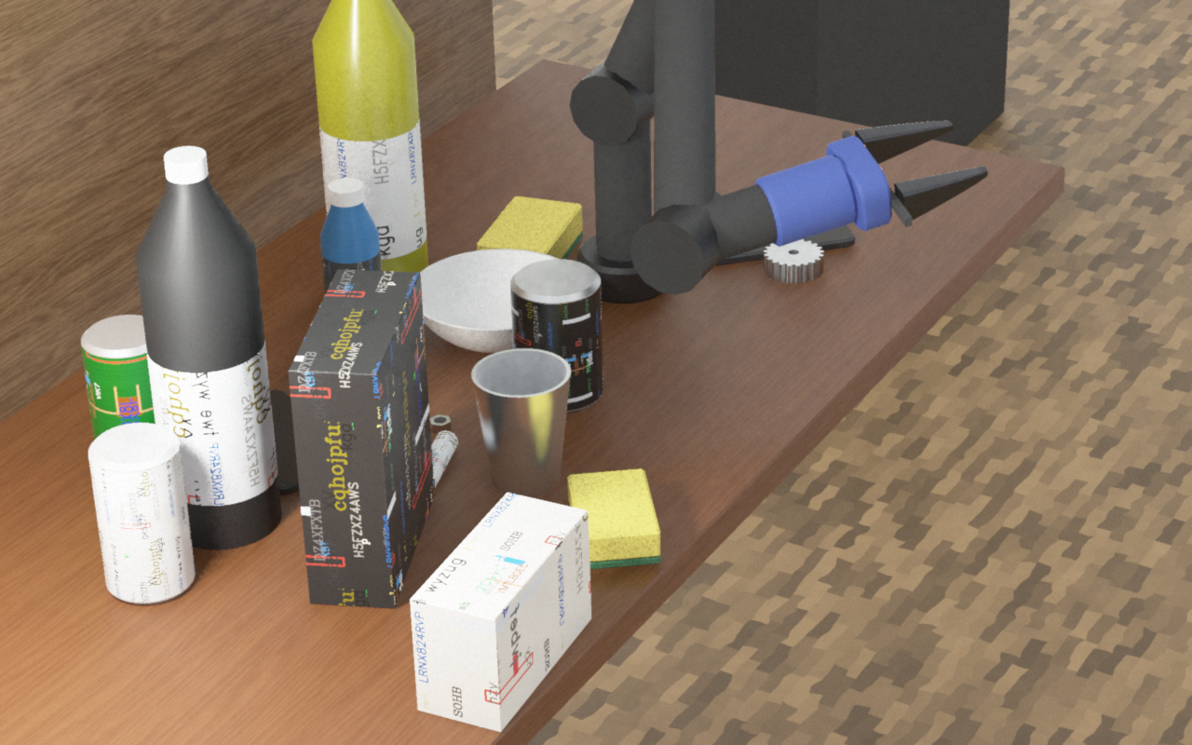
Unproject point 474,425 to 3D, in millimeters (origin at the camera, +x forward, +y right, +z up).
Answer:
(2205, -100, -43)

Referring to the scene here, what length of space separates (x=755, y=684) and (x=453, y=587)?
169.1 cm

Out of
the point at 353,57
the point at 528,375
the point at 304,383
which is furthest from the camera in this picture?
the point at 353,57

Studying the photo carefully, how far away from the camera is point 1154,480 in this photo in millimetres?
3881

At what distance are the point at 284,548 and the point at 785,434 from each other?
16.56 inches

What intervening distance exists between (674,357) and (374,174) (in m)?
0.308

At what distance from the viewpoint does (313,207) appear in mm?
2681

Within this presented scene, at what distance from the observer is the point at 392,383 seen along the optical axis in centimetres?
193.0

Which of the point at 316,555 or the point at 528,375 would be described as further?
the point at 528,375

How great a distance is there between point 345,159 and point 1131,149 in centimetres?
280.1

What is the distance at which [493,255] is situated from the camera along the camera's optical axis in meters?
2.382

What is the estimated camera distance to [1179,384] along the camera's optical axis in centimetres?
412.1

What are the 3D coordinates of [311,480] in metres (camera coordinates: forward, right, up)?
(1.929, -0.204, -0.078)

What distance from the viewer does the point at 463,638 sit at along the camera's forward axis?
5.956 ft

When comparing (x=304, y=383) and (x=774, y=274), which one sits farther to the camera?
(x=774, y=274)

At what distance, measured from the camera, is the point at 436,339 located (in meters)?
2.334

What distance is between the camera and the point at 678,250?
2.125 metres
